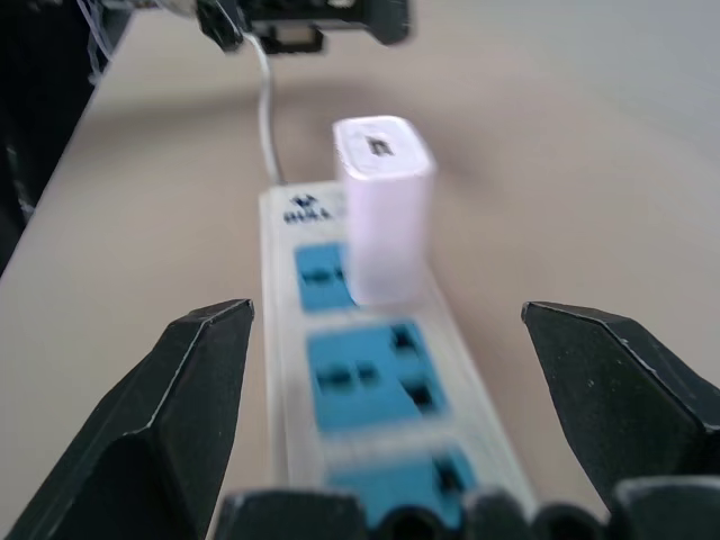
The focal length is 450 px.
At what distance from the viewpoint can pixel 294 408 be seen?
0.12 metres

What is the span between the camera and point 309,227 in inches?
7.00

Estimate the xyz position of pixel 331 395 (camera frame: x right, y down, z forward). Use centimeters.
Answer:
(-0.6, 3.6, 12.5)

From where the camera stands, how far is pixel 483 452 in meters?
0.12

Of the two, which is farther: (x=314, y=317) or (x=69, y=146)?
(x=69, y=146)

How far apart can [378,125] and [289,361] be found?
79 mm

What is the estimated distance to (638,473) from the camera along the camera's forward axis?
0.07 meters

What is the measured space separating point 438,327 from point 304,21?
17.5 centimetres

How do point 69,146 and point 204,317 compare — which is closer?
point 204,317

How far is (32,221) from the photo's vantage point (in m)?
0.25

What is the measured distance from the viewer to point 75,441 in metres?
0.06

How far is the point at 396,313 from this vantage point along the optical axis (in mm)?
146

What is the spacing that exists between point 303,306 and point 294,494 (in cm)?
9.7

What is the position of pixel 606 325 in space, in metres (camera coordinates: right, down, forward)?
(0.044, 0.010, 0.076)

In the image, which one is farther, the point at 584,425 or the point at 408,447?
the point at 408,447

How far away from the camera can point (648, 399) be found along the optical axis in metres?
0.07

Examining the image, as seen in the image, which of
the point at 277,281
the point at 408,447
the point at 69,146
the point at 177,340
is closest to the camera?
the point at 177,340

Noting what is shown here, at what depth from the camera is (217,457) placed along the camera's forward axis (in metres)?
0.08

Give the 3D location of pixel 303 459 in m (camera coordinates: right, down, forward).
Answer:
(-0.013, 0.049, 0.113)

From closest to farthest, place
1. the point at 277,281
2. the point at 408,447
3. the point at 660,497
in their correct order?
the point at 660,497
the point at 408,447
the point at 277,281

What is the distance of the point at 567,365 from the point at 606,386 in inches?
0.50

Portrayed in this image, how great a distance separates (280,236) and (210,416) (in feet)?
0.35
